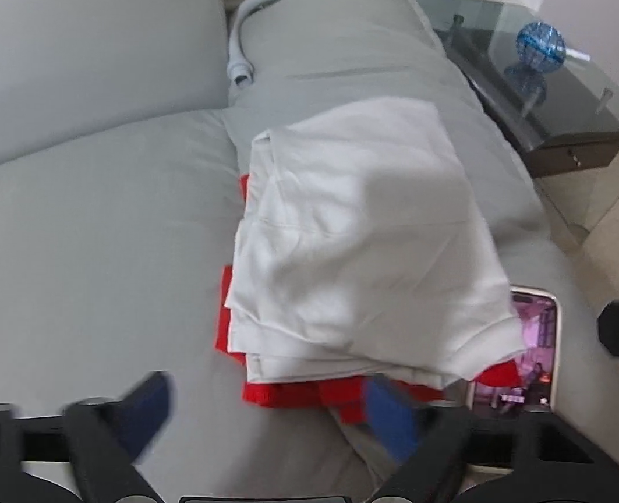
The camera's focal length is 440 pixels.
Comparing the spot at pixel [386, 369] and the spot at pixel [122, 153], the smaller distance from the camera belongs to the spot at pixel [386, 369].
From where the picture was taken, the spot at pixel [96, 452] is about 7.0 centimeters away.
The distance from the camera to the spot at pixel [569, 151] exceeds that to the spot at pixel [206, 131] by 10.4 centimeters.
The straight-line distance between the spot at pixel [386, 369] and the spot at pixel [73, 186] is 41.0 centimeters.
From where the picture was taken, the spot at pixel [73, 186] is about 46.5 centimeters away.
